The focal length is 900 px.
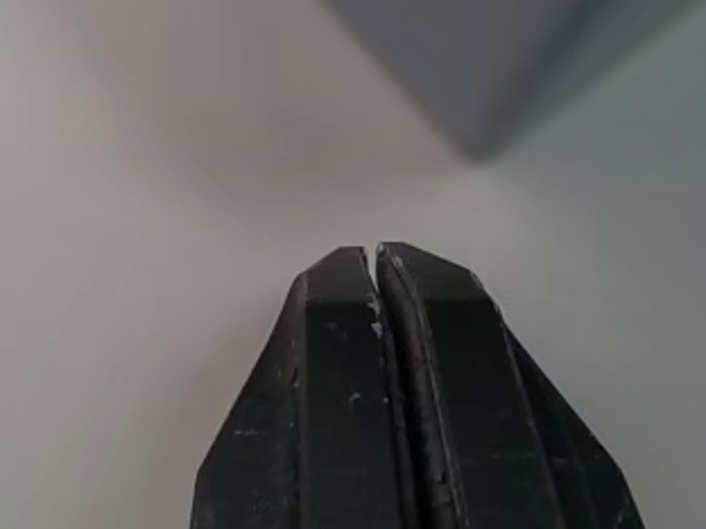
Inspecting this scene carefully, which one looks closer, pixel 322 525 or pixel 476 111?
pixel 322 525

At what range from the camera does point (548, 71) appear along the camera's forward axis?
0.329ft

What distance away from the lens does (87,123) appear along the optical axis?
115 mm

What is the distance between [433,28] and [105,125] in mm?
44

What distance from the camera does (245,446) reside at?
0.222ft

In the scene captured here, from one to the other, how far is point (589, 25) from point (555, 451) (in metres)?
0.047

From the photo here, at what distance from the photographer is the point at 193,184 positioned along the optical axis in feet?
0.375

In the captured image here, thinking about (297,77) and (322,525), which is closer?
(322,525)

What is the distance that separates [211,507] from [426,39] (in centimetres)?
6.8

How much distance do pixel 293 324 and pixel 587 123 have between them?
0.066 m

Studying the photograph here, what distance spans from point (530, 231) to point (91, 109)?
61mm

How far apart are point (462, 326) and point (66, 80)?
0.069 m

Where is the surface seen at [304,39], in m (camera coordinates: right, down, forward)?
(-0.007, -0.032, 0.124)

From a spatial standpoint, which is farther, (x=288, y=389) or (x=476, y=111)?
(x=476, y=111)

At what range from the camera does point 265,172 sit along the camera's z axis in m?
0.116

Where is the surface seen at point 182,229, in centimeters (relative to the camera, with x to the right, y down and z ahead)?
(-2.2, -0.5, 11.2)

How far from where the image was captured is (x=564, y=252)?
0.120 metres

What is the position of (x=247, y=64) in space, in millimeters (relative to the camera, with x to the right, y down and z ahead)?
(-15, -28, 121)

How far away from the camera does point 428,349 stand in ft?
0.240

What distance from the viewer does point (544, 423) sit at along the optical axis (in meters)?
0.070

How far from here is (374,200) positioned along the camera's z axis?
118 mm
